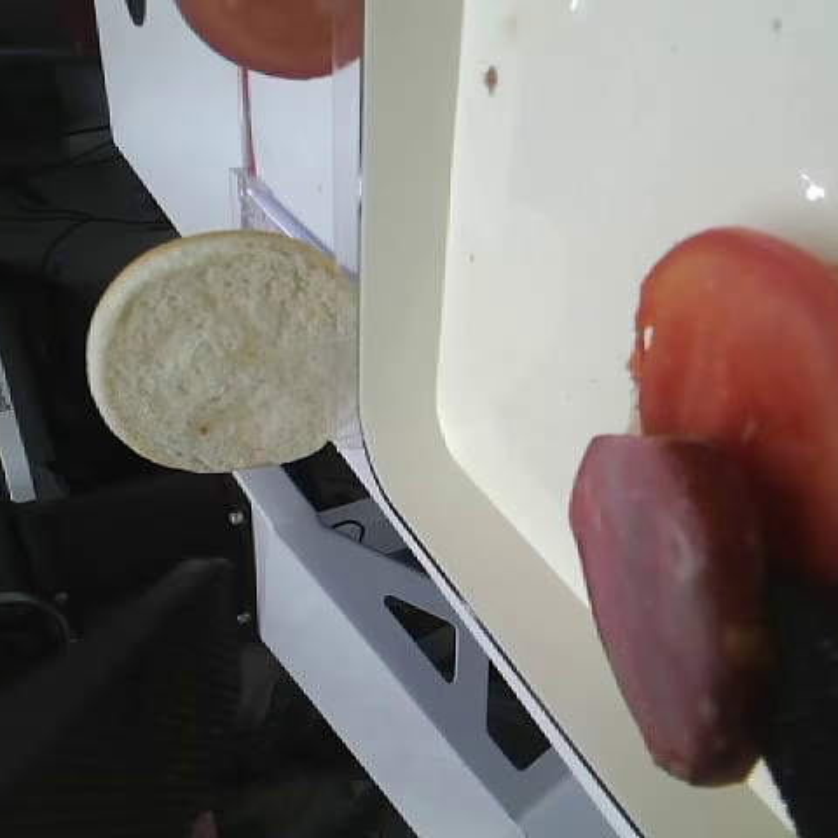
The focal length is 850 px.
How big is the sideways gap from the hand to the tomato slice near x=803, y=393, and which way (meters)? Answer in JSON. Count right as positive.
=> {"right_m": 0.044}
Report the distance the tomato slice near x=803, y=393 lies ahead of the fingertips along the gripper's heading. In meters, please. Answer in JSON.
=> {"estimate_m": 0.013}
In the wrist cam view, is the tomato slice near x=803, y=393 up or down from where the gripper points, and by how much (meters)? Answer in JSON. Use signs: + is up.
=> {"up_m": 0.030}
